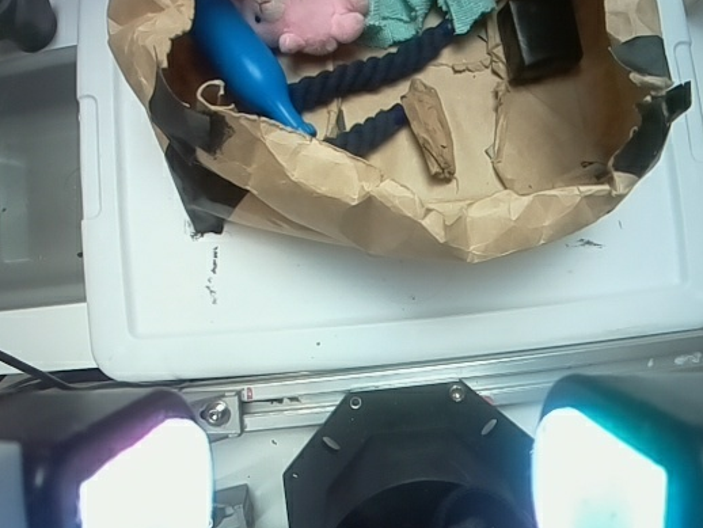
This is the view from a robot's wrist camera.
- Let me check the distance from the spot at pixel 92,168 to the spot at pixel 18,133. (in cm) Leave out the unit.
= 6.9
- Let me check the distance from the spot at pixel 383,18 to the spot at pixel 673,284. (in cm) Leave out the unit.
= 25.6
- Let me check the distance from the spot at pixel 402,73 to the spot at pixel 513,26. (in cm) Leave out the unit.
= 7.2
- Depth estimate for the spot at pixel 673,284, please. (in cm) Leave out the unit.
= 27.3
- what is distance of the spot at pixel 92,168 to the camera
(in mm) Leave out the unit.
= 285
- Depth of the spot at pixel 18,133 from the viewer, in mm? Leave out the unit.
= 295
